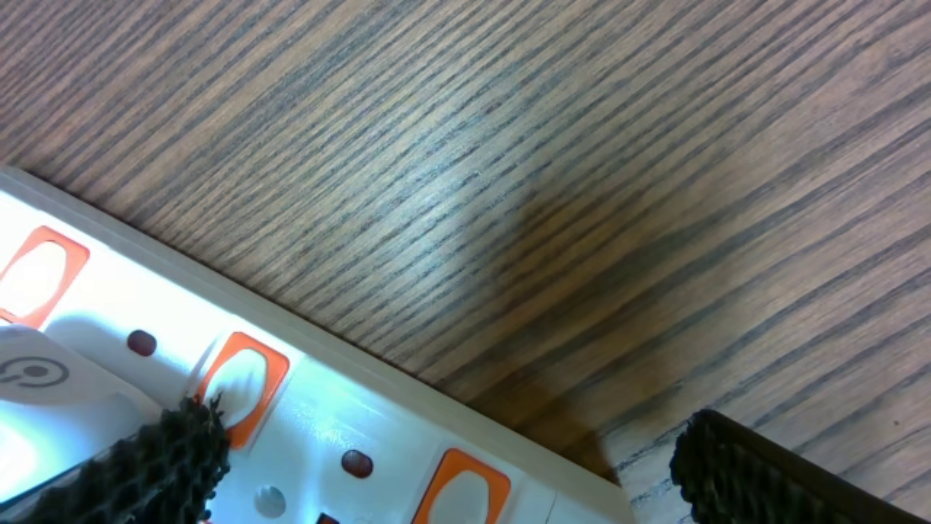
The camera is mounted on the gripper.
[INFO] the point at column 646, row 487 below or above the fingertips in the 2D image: below
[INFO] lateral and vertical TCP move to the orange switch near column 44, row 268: left 0.094 m, then up 0.026 m
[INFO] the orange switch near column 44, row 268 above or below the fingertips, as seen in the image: above
